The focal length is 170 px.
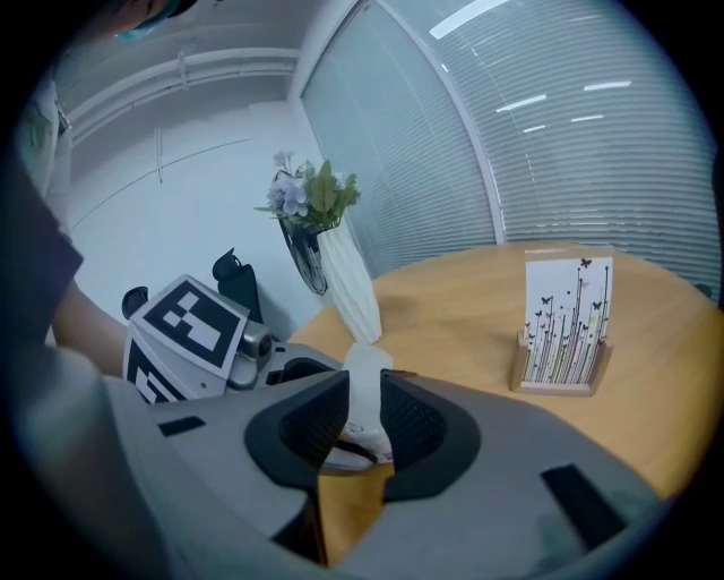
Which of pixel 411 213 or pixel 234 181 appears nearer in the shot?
pixel 411 213

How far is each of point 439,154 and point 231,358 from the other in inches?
36.29

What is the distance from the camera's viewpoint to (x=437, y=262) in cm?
63.9

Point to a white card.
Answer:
(568, 317)

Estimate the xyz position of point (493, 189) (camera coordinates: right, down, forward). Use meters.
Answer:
(0.508, -0.378, 0.516)

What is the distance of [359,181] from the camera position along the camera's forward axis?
42.15 inches

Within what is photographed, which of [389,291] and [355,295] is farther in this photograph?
[389,291]

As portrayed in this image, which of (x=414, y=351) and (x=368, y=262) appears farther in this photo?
(x=368, y=262)

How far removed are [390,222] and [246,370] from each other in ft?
3.543

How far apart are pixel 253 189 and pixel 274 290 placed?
85.0 centimetres

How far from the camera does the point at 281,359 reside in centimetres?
14.4

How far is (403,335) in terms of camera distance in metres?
0.302

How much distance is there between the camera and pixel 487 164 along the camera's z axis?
0.486 m

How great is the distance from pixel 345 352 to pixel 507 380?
257 mm

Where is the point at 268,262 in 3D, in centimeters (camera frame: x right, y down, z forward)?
(-74.6, -19.5, 124.3)

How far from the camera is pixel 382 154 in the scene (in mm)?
828

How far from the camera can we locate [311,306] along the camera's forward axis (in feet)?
4.622

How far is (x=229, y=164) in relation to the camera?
102.1 cm
